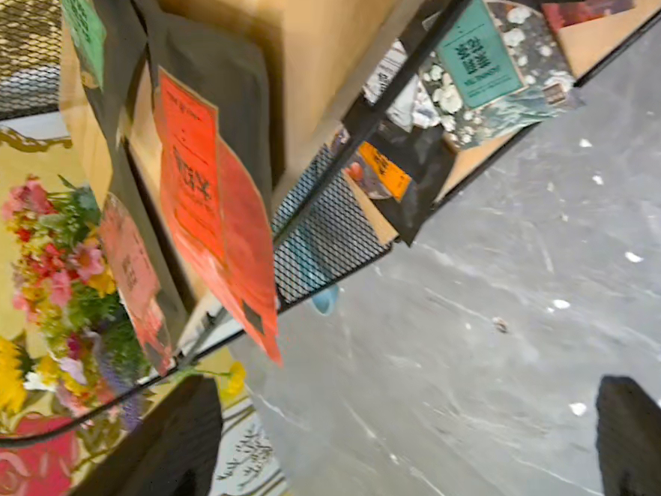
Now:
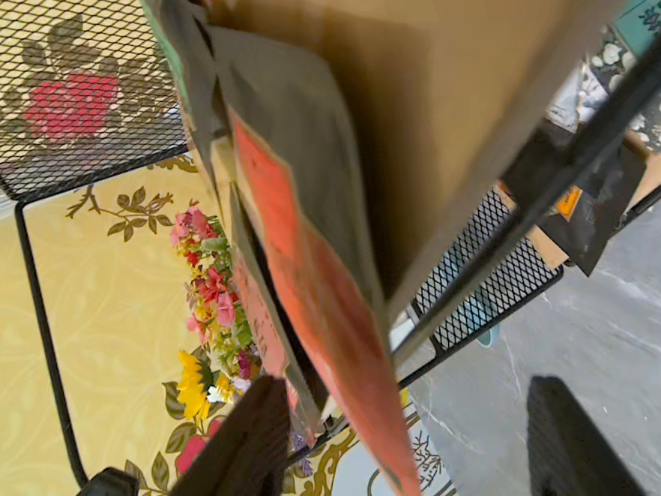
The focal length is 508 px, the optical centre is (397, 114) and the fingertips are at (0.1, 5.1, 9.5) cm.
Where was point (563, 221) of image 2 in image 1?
[394, 203]
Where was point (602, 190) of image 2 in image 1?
[424, 178]
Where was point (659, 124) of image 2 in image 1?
[463, 128]
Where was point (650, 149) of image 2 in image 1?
[458, 147]
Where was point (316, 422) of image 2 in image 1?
[177, 340]
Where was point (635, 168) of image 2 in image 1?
[448, 161]
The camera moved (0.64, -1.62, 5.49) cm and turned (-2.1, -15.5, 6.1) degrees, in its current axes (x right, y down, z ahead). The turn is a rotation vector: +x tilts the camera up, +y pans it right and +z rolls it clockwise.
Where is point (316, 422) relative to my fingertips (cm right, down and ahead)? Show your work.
Same point in image 1: (177, 340)
Lens distortion: small
Without the rotation = (177, 340) rotated by (2.1, 15.5, -6.1) degrees = (350, 317)
Parallax in y = 317 - 422 = -105 px
Pixels from centre = 317 - 114 = 203 px
Depth = (focal length · move down - pixels from centre · move ahead) / parallax = (508 · (-1.62) - 203 · 5.49) / (-105) = (-822.96 - 1114.47) / (-105) = -1937.43 / (-105) = 18.5 cm
Right of the camera ≈ -3.0 cm
Down from the camera ≈ 10.5 cm
From the fingertips = (right, down, depth) - fingertips = (-3.0, 10.5, 18.5) - (0.1, 5.1, 9.5) = (-3.1, 5.4, 9.0) cm
Between the fingers? no
